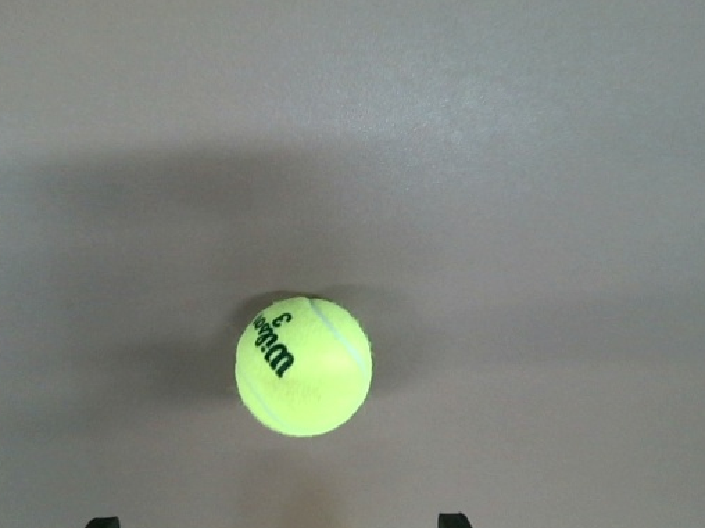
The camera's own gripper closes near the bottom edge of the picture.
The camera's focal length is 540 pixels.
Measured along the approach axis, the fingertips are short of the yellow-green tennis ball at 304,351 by 8 cm.
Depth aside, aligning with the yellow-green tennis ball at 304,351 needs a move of 1 cm to the right and 4 cm up.
